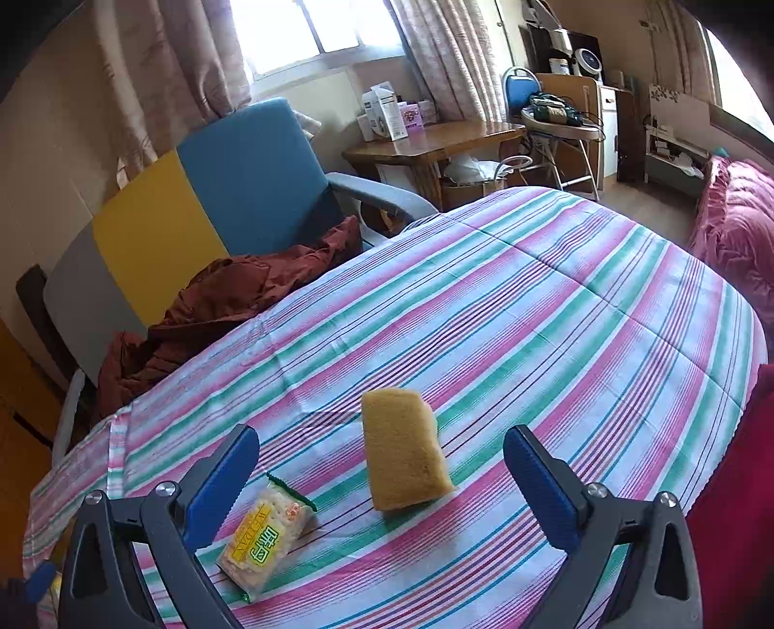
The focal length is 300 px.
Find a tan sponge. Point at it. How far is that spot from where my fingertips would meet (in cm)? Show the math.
Where the fingertips would meet: at (382, 420), depth ≈ 12.9 cm
Tan sponge: at (404, 460), depth ≈ 17.4 cm
Ahead = object depth − fingertip depth = 17.4 − 12.9 = 4.5 cm
Right of the fingertips ≈ 1.4 cm
Down from the fingertips ≈ 3.9 cm
Total distance = √(ahead² + right² + down²) = √(4.5² + 1.4² + 3.9²) = 6.1 cm
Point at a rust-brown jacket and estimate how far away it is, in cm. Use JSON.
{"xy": [232, 295], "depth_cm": 48.0}
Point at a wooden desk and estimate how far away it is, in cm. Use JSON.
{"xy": [436, 141], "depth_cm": 78.3}
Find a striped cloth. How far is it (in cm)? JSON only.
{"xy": [557, 315], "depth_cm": 26.6}
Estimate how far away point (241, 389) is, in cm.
32.1
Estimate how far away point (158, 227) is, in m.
0.660
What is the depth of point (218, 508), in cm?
7.3
